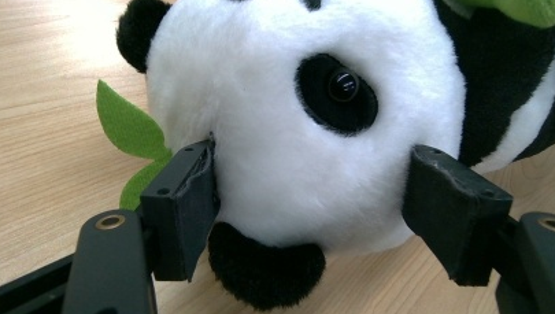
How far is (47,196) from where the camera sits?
134mm

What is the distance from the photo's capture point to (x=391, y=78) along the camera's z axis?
0.262 ft

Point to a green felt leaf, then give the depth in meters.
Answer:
(128,130), 0.122 meters

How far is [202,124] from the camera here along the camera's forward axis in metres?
0.091

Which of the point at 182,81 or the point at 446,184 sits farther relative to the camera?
the point at 182,81

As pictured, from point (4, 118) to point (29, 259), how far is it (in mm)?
78

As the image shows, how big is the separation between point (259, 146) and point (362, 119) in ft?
0.094

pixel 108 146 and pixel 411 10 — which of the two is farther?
pixel 108 146

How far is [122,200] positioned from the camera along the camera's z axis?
0.136 metres

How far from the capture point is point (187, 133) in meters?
0.100

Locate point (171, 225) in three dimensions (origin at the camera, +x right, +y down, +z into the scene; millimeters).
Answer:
(-23, 15, 64)

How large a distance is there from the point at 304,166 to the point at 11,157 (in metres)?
0.146

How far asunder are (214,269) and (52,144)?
11.9cm

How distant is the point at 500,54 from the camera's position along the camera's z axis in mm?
86

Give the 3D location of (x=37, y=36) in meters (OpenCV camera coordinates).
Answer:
(-0.150, -0.076, 0.185)

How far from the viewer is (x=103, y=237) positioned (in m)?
0.056

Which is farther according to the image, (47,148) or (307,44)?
(47,148)

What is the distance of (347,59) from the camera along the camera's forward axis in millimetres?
79
